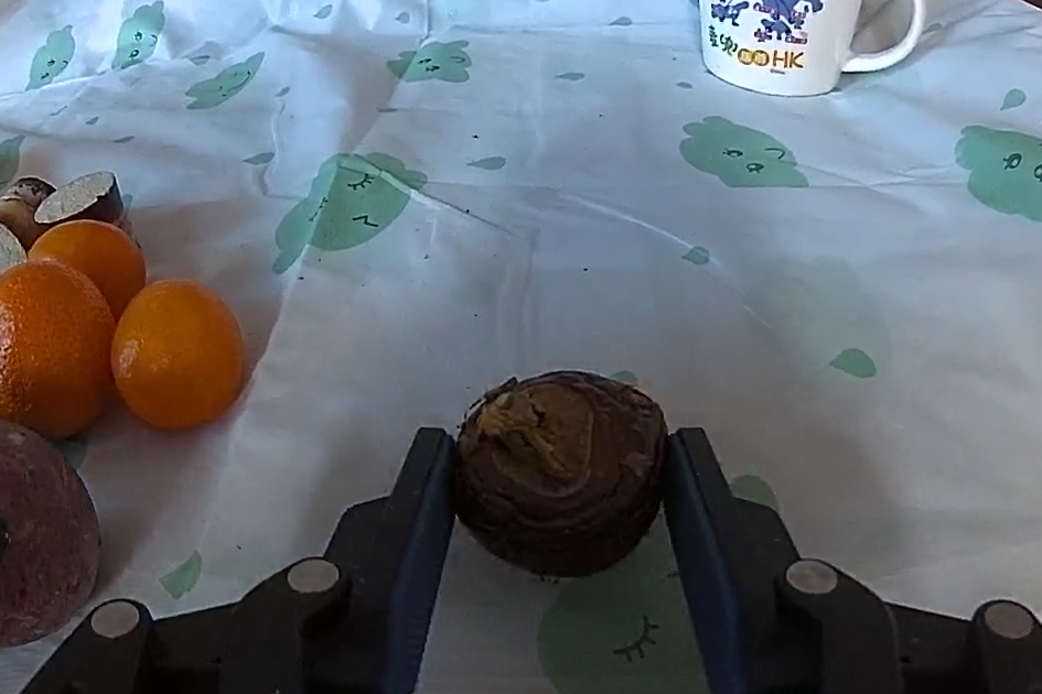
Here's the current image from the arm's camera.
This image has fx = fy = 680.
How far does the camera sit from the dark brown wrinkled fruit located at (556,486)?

0.103 m

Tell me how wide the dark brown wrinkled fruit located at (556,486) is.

0.034 m

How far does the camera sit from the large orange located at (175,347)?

0.141 m

